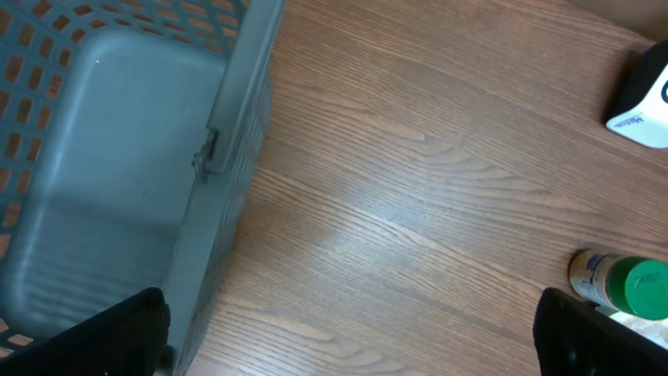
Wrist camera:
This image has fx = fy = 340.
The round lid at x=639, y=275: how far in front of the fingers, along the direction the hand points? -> 9 inches
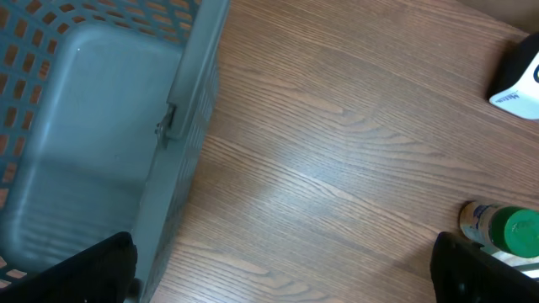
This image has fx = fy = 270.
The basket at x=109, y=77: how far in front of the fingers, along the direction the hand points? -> 13 inches
